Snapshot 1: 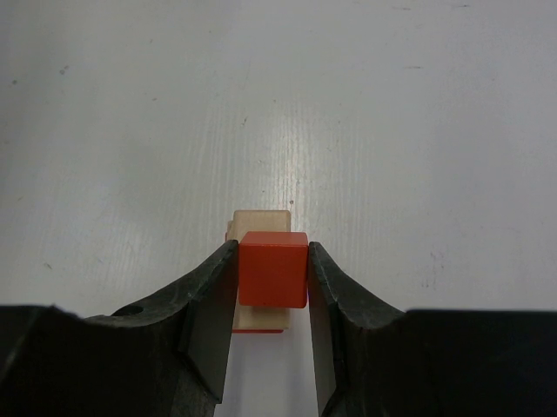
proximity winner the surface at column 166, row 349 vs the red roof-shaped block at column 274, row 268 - The surface at column 166, row 349
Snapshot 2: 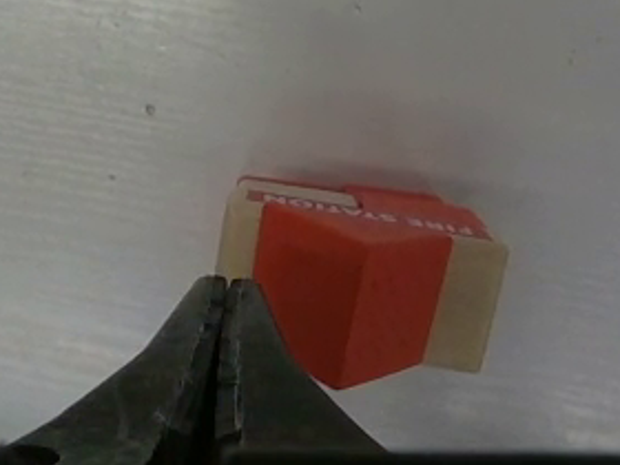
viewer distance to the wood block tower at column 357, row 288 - 6.4 inches
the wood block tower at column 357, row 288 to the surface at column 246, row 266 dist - 1.0 inches
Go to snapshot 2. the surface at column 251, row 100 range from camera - 9.6 inches
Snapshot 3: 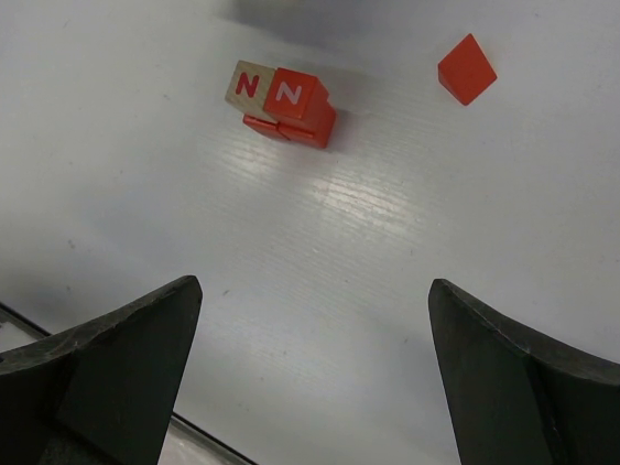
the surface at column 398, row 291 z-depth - 12.1 inches
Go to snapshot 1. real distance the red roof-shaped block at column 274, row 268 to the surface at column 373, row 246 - 4.9 inches
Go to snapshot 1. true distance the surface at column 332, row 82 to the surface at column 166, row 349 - 10.5 inches
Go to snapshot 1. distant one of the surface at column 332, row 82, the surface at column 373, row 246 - The surface at column 332, row 82
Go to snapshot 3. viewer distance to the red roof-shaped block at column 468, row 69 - 11.3 inches
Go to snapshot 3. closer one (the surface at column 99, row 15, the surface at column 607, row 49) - The surface at column 607, row 49
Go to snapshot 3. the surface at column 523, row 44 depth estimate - 11.4 inches
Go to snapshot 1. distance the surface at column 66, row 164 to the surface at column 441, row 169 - 11.5 inches
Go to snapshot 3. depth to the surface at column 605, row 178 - 10.6 inches
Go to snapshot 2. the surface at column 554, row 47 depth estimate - 9.7 inches
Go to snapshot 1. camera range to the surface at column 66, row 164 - 10.2 inches
